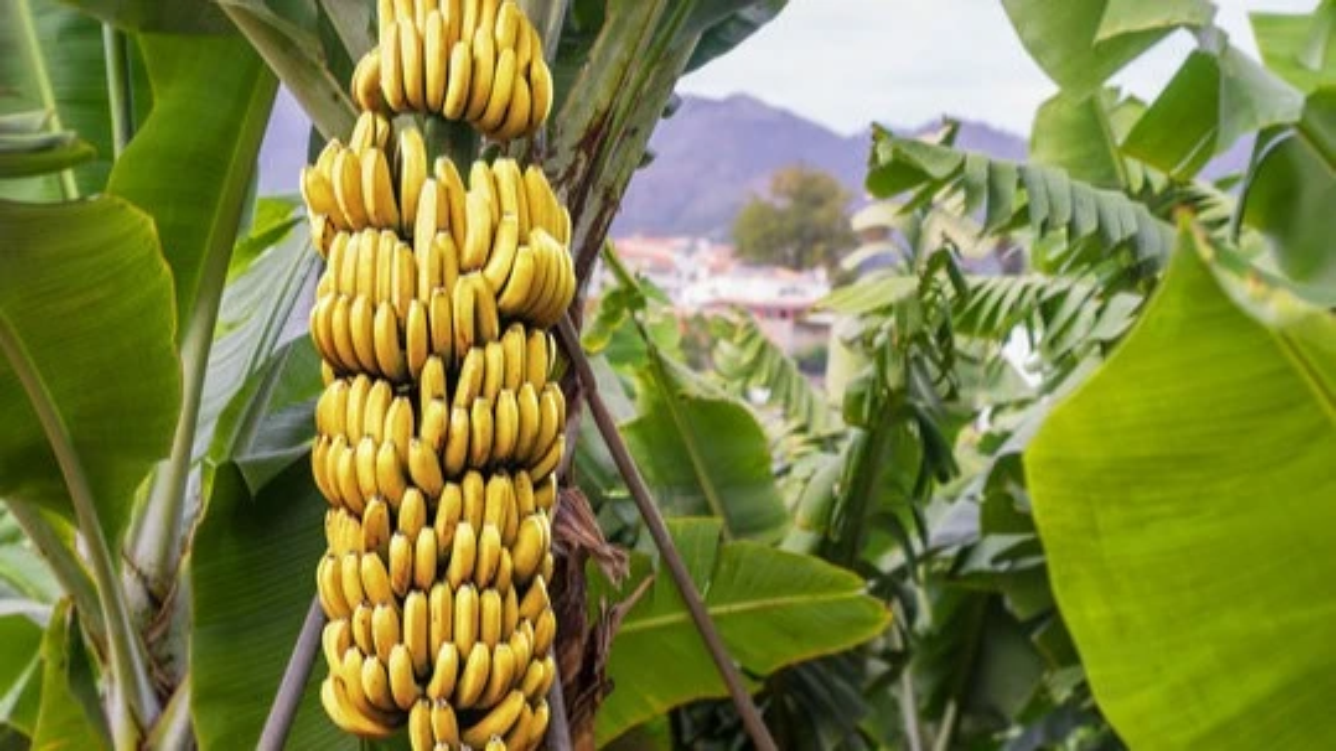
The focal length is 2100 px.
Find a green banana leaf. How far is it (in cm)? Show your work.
Position in the image: (197, 152)
Edges: (182, 333), (209, 38)
Size in the image = √((209 − 182)² + (333 − 38)²) = 296 px
True size ≈ 51.7 cm
Depth = focal length × true size ÷ size in the image = 2100 × 51.7 ÷ 296 = 366.8 cm
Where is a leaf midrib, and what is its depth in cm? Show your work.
Position in the image: (734, 610)
Edges: (618, 630), (861, 593)
Size in the image = √((861 − 618)² + (630 − 593)²) = 246 px
True size ≈ 48.5 cm
Depth = focal length × true size ÷ size in the image = 2100 × 48.5 ÷ 246 = 414.0 cm
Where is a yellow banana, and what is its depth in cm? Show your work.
Position in the image: (427, 241)
Edges: (427, 179), (427, 298)
Size in the image = 298 − 179 = 119 px
True size ≈ 15.7 cm
Depth = focal length × true size ÷ size in the image = 2100 × 15.7 ÷ 119 = 277.1 cm
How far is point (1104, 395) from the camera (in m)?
2.630
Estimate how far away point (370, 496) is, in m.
2.764
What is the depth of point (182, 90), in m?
3.656
